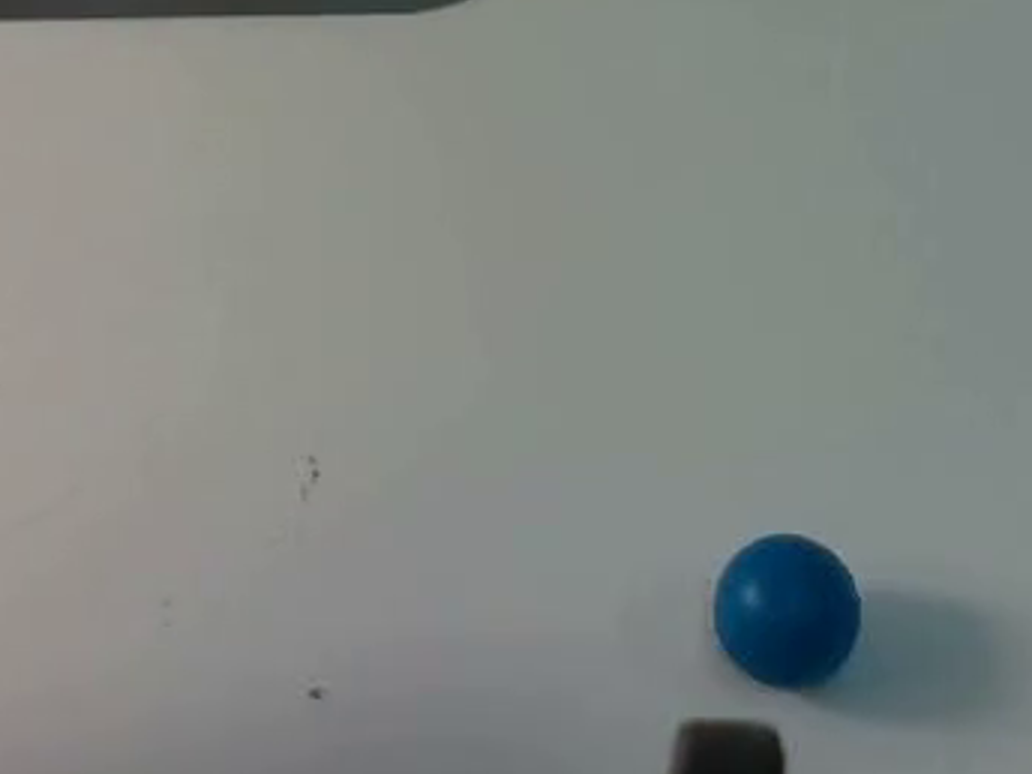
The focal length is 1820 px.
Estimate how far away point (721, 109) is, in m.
0.69
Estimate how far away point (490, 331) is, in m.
0.62
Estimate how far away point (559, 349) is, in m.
0.62
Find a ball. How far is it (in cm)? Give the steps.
Position in the image: (787, 610)
Opposite edges: (786, 535), (786, 688)
Size in pixels = 688 - 535 = 153 px
True size ≈ 4.3 cm
Distance = focal length * true size / size in pixels = 1820 * 4.3 / 153 = 51.2 cm
